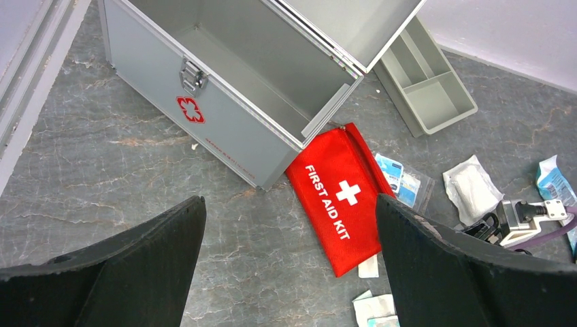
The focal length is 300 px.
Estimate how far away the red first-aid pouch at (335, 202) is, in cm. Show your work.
Physical size ≈ 12.5 cm
Edge pixels: (308, 216), (384, 179)
Apparent size = √((384 − 308)² + (216 − 179)²) = 85 px
Distance = focal length × physical size ÷ apparent size = 300 × 12.5 ÷ 85 = 44.1 cm
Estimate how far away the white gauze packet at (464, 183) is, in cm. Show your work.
Physical size ≈ 9.0 cm
Edge pixels: (453, 167), (485, 213)
Apparent size = √((485 − 453)² + (213 − 167)²) = 56 px
Distance = focal length × physical size ÷ apparent size = 300 × 9.0 ÷ 56 = 48.2 cm
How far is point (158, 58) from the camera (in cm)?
29.3
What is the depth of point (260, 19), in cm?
38.6
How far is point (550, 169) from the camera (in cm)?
55.8
